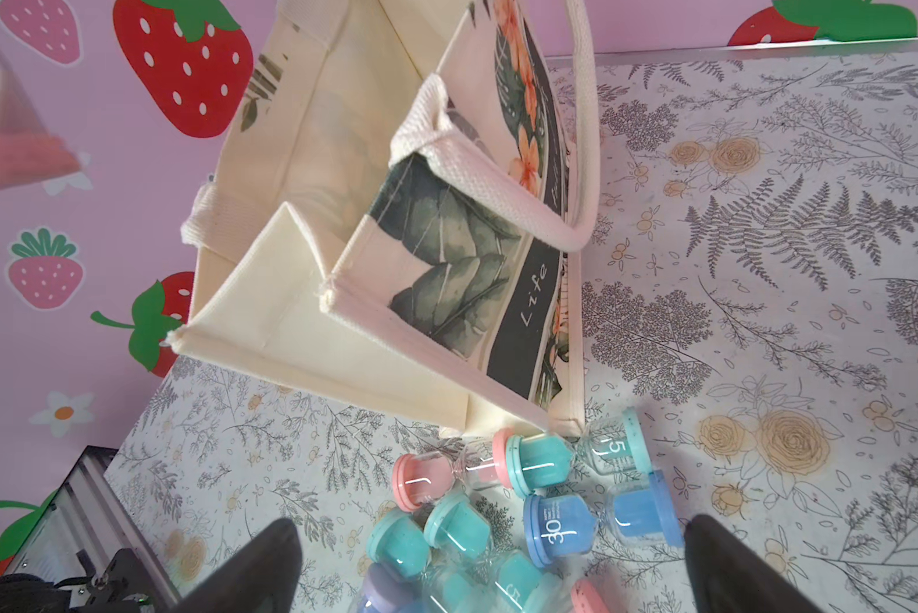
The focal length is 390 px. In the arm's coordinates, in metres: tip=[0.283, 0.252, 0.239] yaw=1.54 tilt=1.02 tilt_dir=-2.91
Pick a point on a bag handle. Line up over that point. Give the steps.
Bag handle: pixel (428, 134)
Where the gripper would land: (613, 551)
Gap right in the image ~ -0.012 m
Gap up in the image ~ 0.113 m
Image right, in the arm's axes = (cos(yaw), sin(yaw)) = (cos(1.54), sin(1.54)) = (0.031, 1.000)
Image up, in the arm's axes = (-sin(yaw), cos(yaw)) = (-1.000, 0.031)
Move = gap right * image right + gap up * image up = -0.012 * (0.031, 1.000) + 0.113 * (-1.000, 0.031) = (-0.113, -0.008) m
Target = tip + move = (0.283, 0.252) + (-0.113, -0.008) = (0.170, 0.244) m
Length of the move = sqrt((-0.113)**2 + (-0.008)**2) = 0.113 m
Already lined up (within 0.02 m)? 0.113 >= 0.02, so no
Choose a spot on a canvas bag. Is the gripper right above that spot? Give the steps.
Canvas bag: pixel (382, 294)
Where the gripper would land: (613, 551)
Gap right in the image ~ -0.042 m
Gap up in the image ~ 0.075 m
Image right, in the arm's axes = (cos(yaw), sin(yaw)) = (cos(1.54), sin(1.54)) = (0.031, 1.000)
Image up, in the arm's axes = (-sin(yaw), cos(yaw)) = (-1.000, 0.031)
Move = gap right * image right + gap up * image up = -0.042 * (0.031, 1.000) + 0.075 * (-1.000, 0.031) = (-0.076, -0.040) m
Target = tip + move = (0.283, 0.252) + (-0.076, -0.040) = (0.207, 0.212) m
Length of the move = sqrt((-0.076)**2 + (-0.040)**2) = 0.086 m
Lined up (within 0.02 m)? 0.086 >= 0.02, so no
